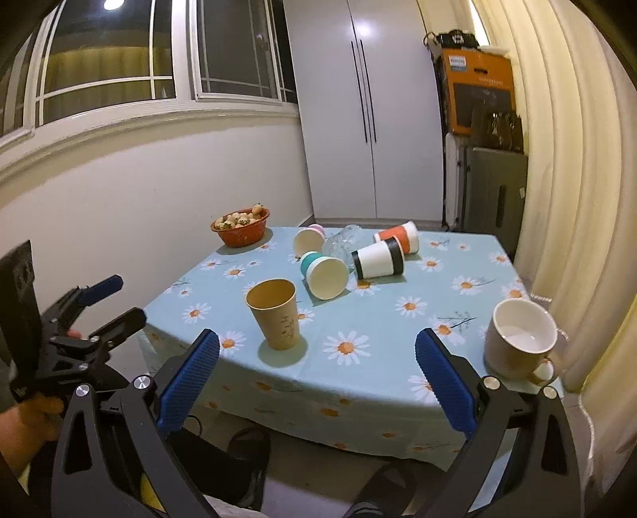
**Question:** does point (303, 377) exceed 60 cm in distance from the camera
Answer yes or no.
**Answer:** no

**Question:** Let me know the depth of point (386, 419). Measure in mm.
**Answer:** Roughly 262 mm from the viewpoint.

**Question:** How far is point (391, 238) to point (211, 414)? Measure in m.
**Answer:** Roughly 0.743 m.

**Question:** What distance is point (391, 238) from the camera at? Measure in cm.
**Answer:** Roughly 45.0 cm.

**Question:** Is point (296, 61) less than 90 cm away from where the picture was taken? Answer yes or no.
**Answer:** no

